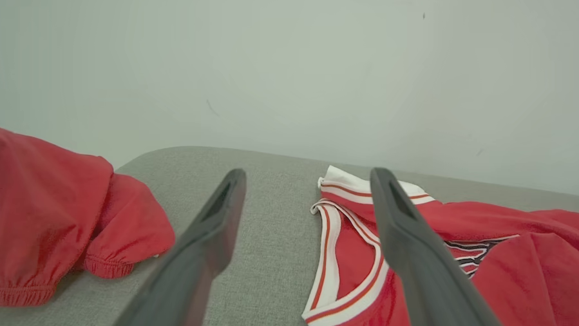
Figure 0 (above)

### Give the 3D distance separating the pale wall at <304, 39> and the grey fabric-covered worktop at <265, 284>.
Somewhere around 446 mm.

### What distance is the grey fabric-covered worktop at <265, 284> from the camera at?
I'd estimate 260 mm.

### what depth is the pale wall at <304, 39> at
It's 563 mm away.

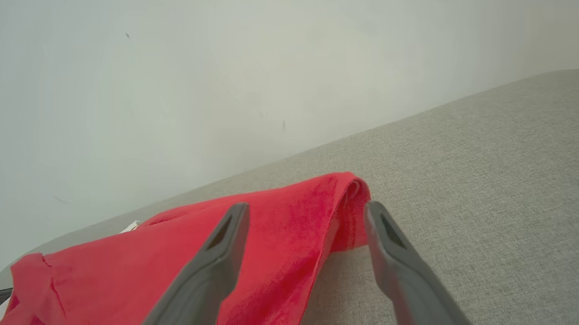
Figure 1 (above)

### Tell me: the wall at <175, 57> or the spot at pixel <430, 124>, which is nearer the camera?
It looks like the spot at pixel <430, 124> is nearer.

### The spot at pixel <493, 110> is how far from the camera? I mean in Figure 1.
About 306 mm from the camera.

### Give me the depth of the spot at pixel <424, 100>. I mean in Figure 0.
Looks like 579 mm.

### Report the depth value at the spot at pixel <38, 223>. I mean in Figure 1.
About 729 mm.

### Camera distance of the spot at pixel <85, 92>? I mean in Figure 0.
About 653 mm from the camera.

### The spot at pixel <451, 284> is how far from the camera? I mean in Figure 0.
The spot at pixel <451, 284> sits about 63 mm away.

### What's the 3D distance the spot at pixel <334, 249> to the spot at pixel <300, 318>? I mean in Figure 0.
It's about 72 mm.

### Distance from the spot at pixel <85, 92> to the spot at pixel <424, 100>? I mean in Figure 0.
Roughly 683 mm.

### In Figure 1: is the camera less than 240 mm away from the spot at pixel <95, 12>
nope

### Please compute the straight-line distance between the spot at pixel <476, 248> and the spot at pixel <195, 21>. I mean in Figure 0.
It's about 567 mm.

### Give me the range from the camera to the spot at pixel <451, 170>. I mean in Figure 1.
Somewhere near 242 mm.

